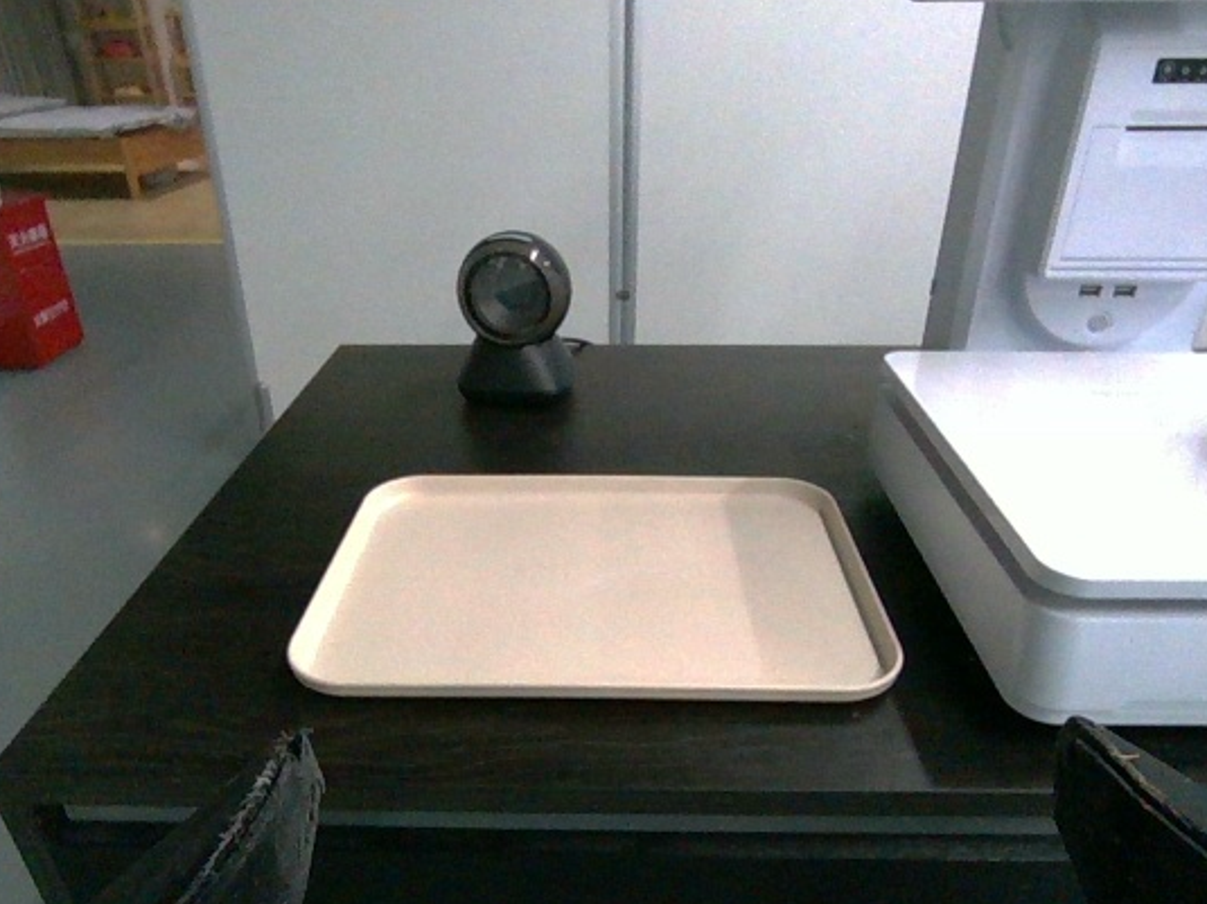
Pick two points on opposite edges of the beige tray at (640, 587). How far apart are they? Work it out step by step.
True span ≈ 30.4 cm
Edge pixels: (322, 583), (874, 590)
Span in pixels = √((874 − 322)² + (590 − 583)²) = 552 px
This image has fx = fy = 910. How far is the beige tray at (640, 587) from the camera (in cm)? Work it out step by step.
Depth = focal length × true span ÷ span in pixels = 910 × 30.4 ÷ 552 = 50.1 cm
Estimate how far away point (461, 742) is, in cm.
41.1
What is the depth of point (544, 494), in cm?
61.5
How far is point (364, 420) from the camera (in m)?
0.731
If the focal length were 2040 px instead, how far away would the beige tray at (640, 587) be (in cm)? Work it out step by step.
Depth = focal length × true span ÷ span in pixels = 2040 × 30.4 ÷ 552 = 112.3 cm
